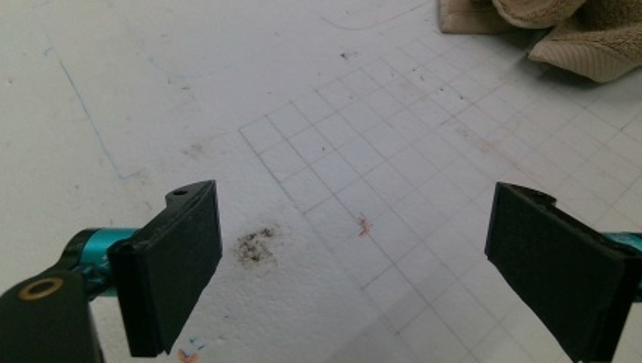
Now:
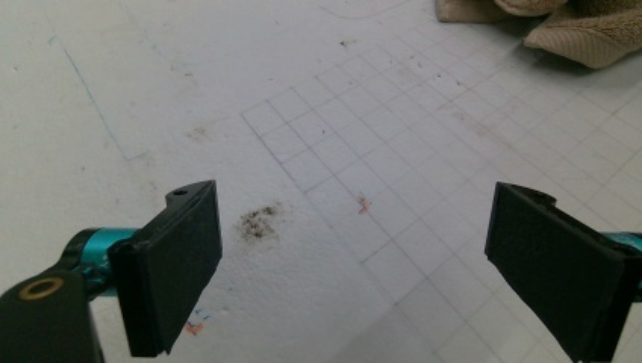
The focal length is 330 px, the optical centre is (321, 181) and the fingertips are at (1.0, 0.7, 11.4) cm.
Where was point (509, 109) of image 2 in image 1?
[514, 124]
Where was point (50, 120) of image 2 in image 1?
[44, 136]
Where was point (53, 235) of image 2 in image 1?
[44, 258]
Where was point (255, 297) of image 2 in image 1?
[252, 325]
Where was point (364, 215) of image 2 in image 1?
[364, 238]
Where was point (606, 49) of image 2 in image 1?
[613, 63]
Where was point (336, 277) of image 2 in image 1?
[336, 304]
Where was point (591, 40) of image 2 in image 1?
[597, 54]
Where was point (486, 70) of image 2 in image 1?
[490, 83]
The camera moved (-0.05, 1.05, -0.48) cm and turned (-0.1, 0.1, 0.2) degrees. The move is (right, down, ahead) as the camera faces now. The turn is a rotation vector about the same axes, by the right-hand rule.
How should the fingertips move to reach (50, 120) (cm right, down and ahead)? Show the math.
In image 1: (44, 136)
Lens distortion: small
Without the rotation = (44, 136) rotated by (0.1, -0.1, -0.2) degrees = (43, 136)
Disparity in y = 136 − 120 = 16 px
Pixels from centre = 136 − 181 = -45 px
Depth = (focal length × move down − pixels from centre × move ahead) / disparity = (330 × 1.05 − (-45) × (-0.48)) / 16 = (346.5 − 21.6) / 16 = 324.9 / 16 = 20.3 cm
Right of the camera ≈ -16.9 cm
Down from the camera ≈ -3.8 cm
From the fingertips = (right, down, depth) − fingertips = (-16.9, -3.8, 20.3) − (1.0, 0.7, 11.4) = (-17.9, -4.5, 8.9) cm
Would closing now pinch that exact spot? no
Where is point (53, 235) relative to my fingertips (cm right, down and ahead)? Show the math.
In image 1: (44, 258)
Lens distortion: small
Without the rotation = (44, 258) rotated by (0.1, -0.1, -0.2) degrees = (43, 258)
Disparity in y = 258 − 235 = 23 px
Pixels from centre = 258 − 181 = 77 px
Depth = (focal length × move down − pixels from centre × move ahead) / disparity = (330 × 1.05 − 77 × (-0.48)) / 23 = (346.5 − (-36.96)) / 23 = 383.46 / 23 = 16.7 cm
Right of the camera = (x − centre x) × depth / focal length = (53 − 321) × 16.7 / 330 = -13.6 cm
Down from the camera = (y − centre y) × depth / focal length = (235 − 181) × 16.7 / 330 = 2.7 cm
From the fingertips = (right, down, depth) − fingertips = (-13.6, 2.7, 16.7) − (1.0, 0.7, 11.4) = (-14.6, 2.0, 5.3) cm
Would closing now pinch that exact spot? no
